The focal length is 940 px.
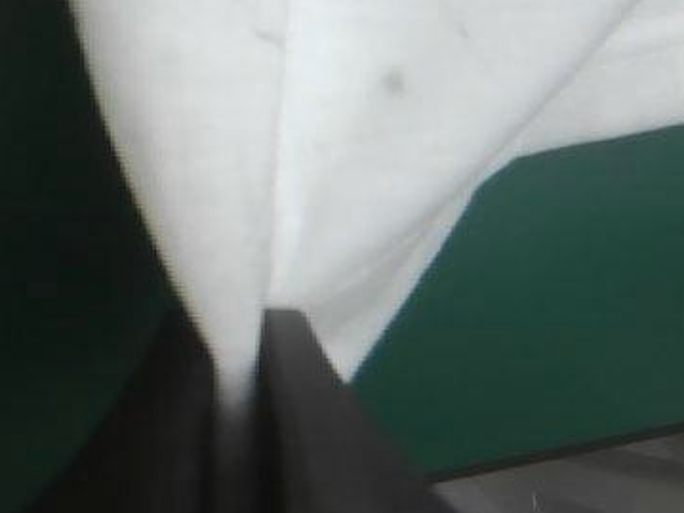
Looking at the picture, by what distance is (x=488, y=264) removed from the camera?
20.1cm

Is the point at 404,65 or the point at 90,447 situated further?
the point at 404,65

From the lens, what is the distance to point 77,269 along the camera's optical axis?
0.563 feet

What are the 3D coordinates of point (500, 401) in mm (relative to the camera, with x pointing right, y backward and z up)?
(33, -212, -30)

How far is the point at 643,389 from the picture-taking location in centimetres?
22.4

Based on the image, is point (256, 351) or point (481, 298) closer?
point (256, 351)

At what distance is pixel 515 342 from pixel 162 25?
10.2 centimetres

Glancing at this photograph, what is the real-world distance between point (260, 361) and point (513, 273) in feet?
0.36

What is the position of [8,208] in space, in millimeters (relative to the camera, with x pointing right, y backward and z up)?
(-60, -164, 8)

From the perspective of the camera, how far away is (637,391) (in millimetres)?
223

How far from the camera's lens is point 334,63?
6.65 inches

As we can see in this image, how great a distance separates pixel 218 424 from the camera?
10.2 centimetres

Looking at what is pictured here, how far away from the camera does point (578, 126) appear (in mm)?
199

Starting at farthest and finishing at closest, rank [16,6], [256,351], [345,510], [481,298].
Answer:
[481,298] → [16,6] → [256,351] → [345,510]

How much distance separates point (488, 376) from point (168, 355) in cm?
11.8

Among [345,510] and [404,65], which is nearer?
[345,510]

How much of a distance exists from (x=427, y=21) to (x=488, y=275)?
0.184 ft

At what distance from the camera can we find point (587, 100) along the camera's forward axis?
19.9cm

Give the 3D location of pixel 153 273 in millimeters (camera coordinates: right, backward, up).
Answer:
(-35, -176, -3)

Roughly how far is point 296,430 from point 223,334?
22 millimetres

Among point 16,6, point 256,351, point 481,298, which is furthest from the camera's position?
point 481,298

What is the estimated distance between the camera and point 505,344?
8.20 inches

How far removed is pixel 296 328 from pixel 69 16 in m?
0.08
